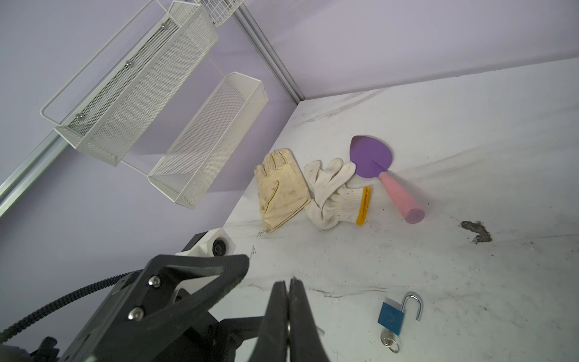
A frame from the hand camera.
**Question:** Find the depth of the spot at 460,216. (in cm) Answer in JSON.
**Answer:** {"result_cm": 26.9}

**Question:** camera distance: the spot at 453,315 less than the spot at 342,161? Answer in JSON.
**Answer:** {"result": true}

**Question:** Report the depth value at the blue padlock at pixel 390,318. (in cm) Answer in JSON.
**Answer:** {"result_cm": 25.0}

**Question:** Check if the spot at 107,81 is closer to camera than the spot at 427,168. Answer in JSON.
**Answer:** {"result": false}

